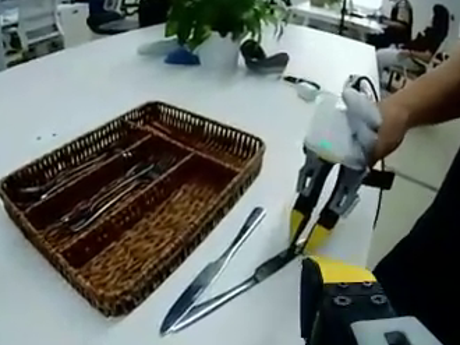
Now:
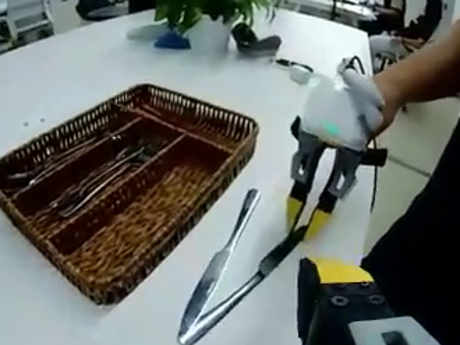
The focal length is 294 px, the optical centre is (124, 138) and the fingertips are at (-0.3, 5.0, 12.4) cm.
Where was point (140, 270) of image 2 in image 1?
[147, 284]
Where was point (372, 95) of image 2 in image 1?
[370, 116]
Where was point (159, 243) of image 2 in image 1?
[166, 259]
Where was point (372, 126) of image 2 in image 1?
[368, 147]
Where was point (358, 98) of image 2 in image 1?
[354, 119]
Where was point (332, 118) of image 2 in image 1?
[334, 140]
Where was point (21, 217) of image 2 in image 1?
[33, 230]
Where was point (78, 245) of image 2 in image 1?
[88, 259]
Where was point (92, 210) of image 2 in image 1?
[102, 225]
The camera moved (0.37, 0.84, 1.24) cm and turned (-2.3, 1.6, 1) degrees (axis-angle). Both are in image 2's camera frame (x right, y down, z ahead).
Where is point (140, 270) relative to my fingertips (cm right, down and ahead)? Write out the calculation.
Match in image 1: (147, 284)
Lens distortion: too large to triangulate
Depth ~ 27.3 cm
Right of the camera ~ 1.6 cm
Down from the camera ~ 13.2 cm
Offset = (right, down, depth) - fingertips = (1.6, 13.2, 27.3) - (-0.3, 5.0, 12.4) = (1.9, 8.2, 14.9) cm
If I closed now, would that point be between the fingertips? no
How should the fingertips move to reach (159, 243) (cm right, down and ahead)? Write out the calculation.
Match in image 1: (166, 259)
Lens distortion: small
Without the rotation = (166, 259) rotated by (2.3, -1.6, -1) degrees = (159, 244)
Shift in y = 244 - 243 = 1 px, too small to triangulate
Depth ~ 28.3 cm
Right of the camera ~ 3.6 cm
Down from the camera ~ 10.7 cm
Offset = (right, down, depth) - fingertips = (3.6, 10.7, 28.3) - (-0.3, 5.0, 12.4) = (3.9, 5.7, 15.9) cm
If I closed now, would that point be between the fingertips? no
